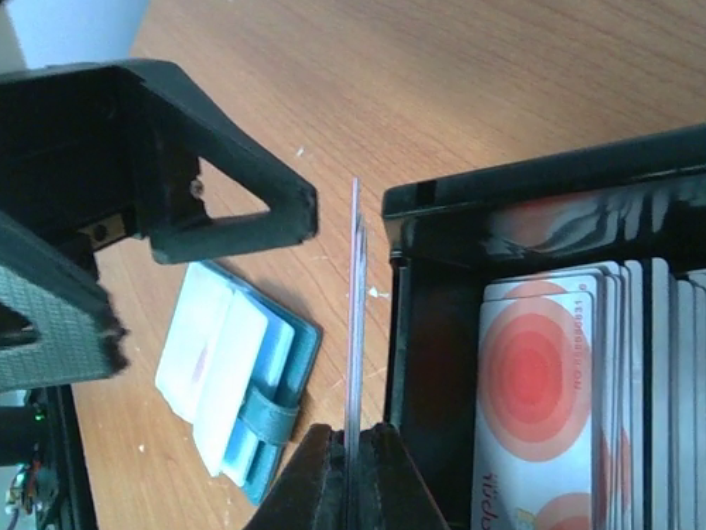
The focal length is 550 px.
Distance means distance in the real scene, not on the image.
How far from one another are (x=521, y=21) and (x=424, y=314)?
136 mm

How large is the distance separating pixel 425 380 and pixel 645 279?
0.078 metres

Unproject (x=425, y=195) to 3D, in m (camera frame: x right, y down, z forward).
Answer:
(0.019, -0.019, 0.149)

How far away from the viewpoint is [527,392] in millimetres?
182

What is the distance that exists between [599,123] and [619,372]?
0.093 m

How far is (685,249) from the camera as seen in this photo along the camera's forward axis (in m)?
0.150

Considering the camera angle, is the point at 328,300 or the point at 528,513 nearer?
the point at 528,513

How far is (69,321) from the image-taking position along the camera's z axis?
95 millimetres

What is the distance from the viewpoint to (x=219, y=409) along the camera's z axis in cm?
31.6

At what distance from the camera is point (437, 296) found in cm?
20.0

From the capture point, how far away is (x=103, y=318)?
93 millimetres

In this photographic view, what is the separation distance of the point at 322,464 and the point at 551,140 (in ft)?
0.582

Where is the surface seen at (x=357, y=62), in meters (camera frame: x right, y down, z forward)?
(0.003, -0.116, 0.314)

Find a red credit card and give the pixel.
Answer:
(352, 318)

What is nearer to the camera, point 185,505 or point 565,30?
point 565,30

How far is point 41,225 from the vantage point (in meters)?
0.162

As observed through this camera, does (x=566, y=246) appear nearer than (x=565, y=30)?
Yes

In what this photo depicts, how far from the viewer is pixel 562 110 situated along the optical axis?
0.697ft
